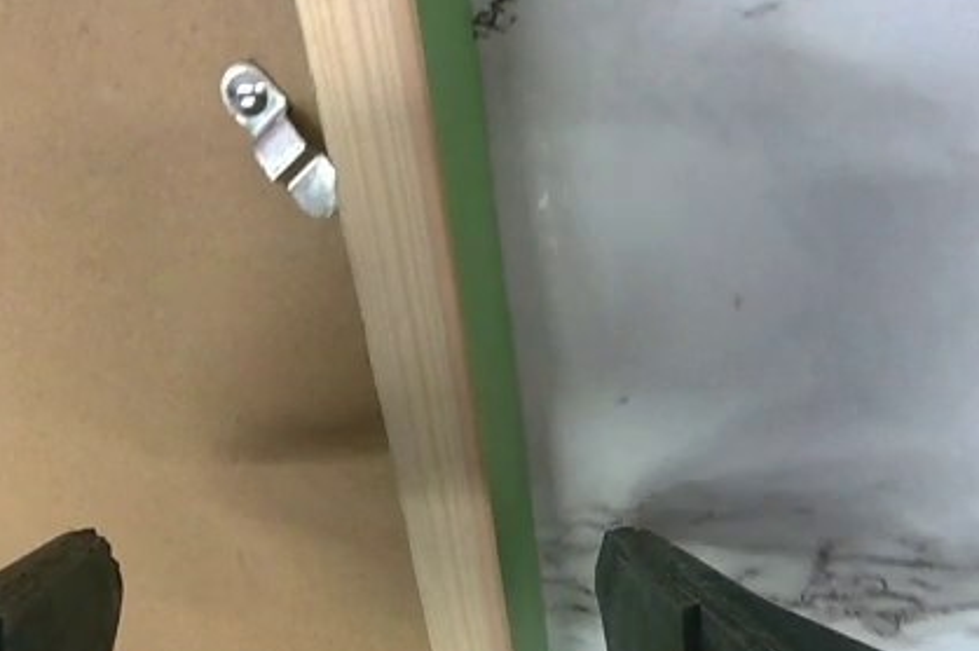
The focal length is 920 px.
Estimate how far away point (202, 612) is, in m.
0.20
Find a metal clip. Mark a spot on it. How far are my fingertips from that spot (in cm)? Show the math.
Where the fingertips would meet: pixel (357, 550), depth ≈ 14.9 cm
Metal clip: pixel (256, 101), depth ≈ 13.0 cm
Ahead = object depth − fingertip depth = 13.0 − 14.9 = -1.9 cm
Right of the fingertips ≈ -1.4 cm
Down from the fingertips ≈ -6.6 cm
Total distance = √(ahead² + right² + down²) = √((-1.9)² + (-1.4)² + (-6.6)²) = 7.0 cm
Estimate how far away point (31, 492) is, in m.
0.20
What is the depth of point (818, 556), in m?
0.15
